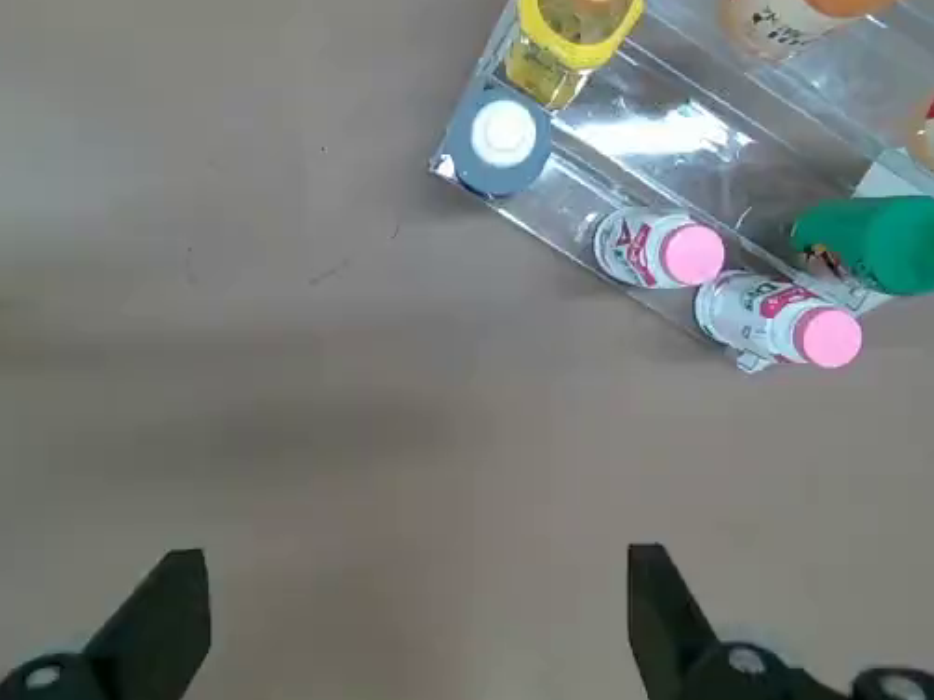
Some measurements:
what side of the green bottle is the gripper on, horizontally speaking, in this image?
left
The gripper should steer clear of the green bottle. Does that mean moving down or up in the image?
down
